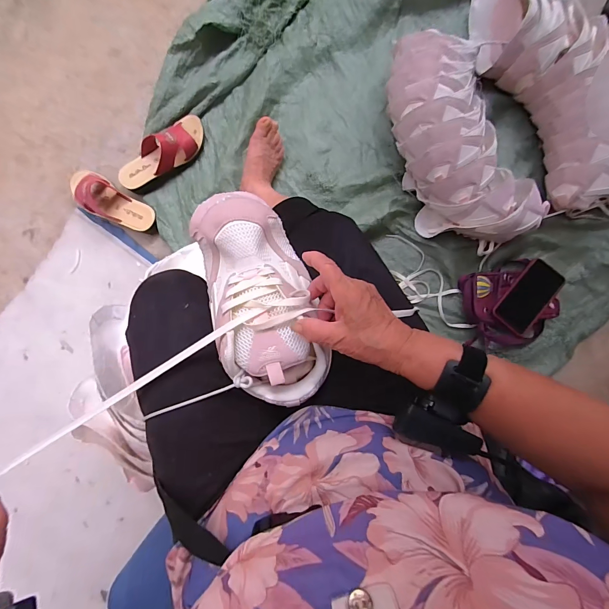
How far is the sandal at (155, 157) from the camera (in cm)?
75.3
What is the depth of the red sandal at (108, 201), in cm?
75.5
